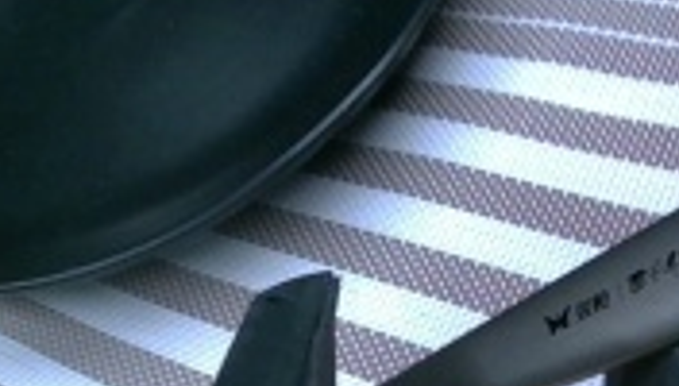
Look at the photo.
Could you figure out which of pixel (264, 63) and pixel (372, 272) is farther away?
pixel (264, 63)
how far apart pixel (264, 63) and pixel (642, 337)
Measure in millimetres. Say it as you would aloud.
one hundred sixty-eight millimetres
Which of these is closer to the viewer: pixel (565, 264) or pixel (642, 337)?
pixel (642, 337)
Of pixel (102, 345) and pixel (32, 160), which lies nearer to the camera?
pixel (102, 345)
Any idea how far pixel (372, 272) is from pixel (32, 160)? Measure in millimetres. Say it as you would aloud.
one hundred eight millimetres
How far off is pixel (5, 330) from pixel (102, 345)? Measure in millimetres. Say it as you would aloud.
thirty-one millimetres
